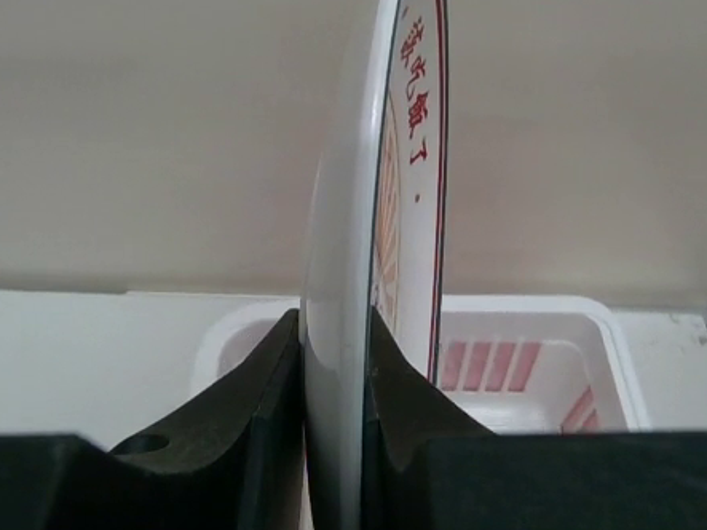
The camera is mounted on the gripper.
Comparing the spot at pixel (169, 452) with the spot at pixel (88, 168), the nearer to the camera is the spot at pixel (169, 452).
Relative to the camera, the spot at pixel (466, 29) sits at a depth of 427 mm.
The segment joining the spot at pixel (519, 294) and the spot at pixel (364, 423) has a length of 609 mm.
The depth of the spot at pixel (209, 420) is 83 mm.
